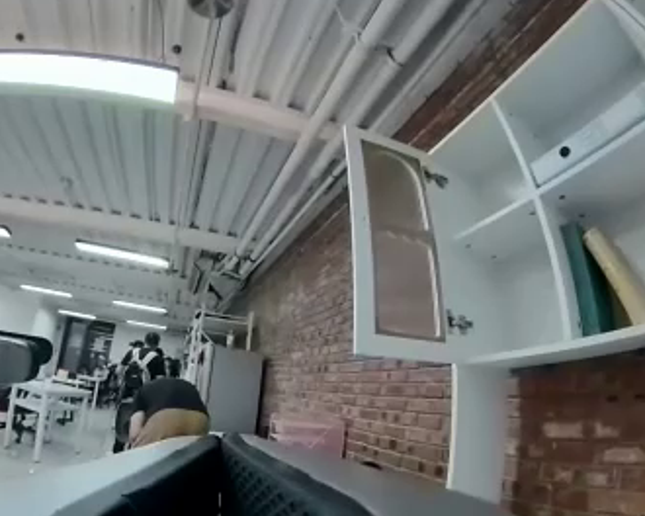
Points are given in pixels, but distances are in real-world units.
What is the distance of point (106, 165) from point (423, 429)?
314.4 cm

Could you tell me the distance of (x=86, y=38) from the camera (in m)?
1.217

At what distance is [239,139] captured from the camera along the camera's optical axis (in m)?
2.179

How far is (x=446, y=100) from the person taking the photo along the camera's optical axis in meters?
1.385

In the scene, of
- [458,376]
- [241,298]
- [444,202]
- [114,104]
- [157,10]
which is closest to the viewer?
[458,376]

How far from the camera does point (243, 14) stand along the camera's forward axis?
1339 mm

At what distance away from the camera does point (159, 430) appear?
1291 mm

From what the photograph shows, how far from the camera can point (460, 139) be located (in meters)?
0.923

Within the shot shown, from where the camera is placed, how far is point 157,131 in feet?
6.614

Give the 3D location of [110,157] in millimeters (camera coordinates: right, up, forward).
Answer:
(-1870, 990, 2181)

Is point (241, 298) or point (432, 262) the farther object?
point (241, 298)

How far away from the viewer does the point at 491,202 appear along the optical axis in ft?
3.398

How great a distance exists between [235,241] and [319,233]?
1.560 metres

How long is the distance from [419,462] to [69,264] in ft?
16.109

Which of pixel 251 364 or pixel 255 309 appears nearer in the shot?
pixel 251 364

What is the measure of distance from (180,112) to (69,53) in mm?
759

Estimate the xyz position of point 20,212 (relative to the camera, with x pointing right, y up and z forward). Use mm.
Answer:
(-3707, 695, 2451)

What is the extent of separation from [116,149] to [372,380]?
8.782 ft

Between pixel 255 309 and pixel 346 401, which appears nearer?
pixel 346 401

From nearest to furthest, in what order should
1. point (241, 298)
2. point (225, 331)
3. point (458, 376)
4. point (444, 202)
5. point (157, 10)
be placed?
point (458, 376) → point (444, 202) → point (157, 10) → point (225, 331) → point (241, 298)

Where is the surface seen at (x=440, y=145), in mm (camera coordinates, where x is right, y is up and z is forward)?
(387, 353, 952)

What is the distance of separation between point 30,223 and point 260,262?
3.214 meters

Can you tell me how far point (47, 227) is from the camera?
9.373 feet
